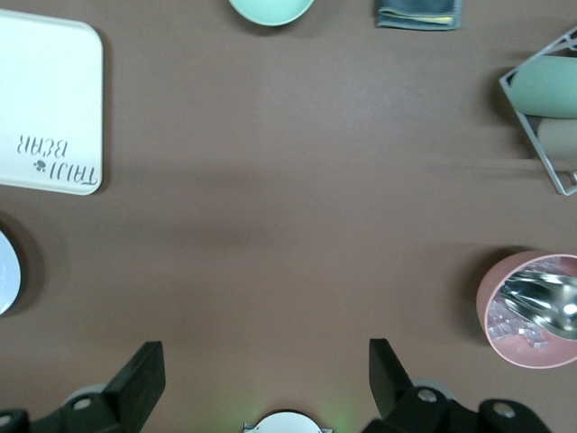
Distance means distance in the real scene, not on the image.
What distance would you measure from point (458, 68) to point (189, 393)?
0.761m

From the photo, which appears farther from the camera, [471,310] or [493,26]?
[471,310]

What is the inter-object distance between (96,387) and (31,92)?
56.0cm

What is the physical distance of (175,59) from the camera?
539mm

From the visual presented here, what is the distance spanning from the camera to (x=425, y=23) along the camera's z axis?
0.515m

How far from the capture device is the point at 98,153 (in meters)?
0.574

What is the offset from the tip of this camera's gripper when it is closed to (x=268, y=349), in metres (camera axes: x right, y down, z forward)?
(-0.032, 0.192, 0.501)

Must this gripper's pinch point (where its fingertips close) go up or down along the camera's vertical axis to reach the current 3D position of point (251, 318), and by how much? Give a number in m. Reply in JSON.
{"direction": "down", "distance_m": 0.128}

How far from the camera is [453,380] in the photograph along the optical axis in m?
0.674

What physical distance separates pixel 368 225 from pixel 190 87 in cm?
36.8

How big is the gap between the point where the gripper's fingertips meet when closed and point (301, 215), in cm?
44.0

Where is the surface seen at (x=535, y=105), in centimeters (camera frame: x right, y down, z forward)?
(33.2, -15.3, 46.9)

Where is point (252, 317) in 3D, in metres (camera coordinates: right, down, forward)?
(-0.070, 0.186, 0.649)

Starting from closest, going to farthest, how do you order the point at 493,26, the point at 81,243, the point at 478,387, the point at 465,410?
the point at 465,410 → the point at 493,26 → the point at 81,243 → the point at 478,387

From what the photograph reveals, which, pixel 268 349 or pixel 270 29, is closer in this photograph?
pixel 270 29

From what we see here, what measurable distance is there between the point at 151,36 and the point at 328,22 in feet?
0.889

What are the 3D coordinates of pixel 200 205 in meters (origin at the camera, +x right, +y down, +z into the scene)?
(-0.154, -0.022, 0.597)

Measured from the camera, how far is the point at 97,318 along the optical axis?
65.5 centimetres

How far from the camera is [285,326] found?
2.139 feet

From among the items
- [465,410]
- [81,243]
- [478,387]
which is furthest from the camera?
[478,387]

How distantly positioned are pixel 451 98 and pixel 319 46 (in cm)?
22.2

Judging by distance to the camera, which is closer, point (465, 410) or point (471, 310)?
point (465, 410)

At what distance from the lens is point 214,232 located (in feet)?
1.996

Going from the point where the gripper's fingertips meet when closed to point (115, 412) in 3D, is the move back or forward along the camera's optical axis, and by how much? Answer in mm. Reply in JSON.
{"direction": "back", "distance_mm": 55}

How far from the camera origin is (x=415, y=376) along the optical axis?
0.674 metres

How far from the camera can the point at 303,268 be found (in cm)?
62.2

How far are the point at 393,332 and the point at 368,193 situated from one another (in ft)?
0.887
